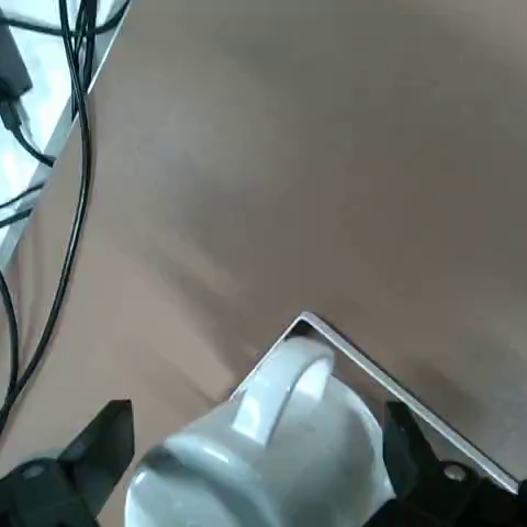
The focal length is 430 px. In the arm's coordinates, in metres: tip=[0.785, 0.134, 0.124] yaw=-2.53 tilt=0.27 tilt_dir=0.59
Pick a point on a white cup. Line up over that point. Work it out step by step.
White cup: at (280, 478)
Spot straight below the gripper: (260, 407)
Offset right in the image ≈ 0.012 m
Offset up in the image ≈ -0.016 m
Image right, in the arm's axes = (cos(yaw), sin(yaw)) = (cos(-2.53), sin(-2.53)) = (-0.819, -0.574)
Image up, in the arm's axes = (-sin(yaw), cos(yaw)) = (0.574, -0.819)
Move = offset right × image right + offset up × image up = 0.012 × (-0.819, -0.574) + (-0.016) × (0.574, -0.819) = (-0.019, 0.006) m
Goal = tip + move = (0.785, 0.134) + (-0.019, 0.006) = (0.766, 0.140) m
Distance to move = √((-0.019)² + 0.006²) = 0.01992 m
Already lined up (within 0.02 m)? 0.01992 < 0.02, so yes
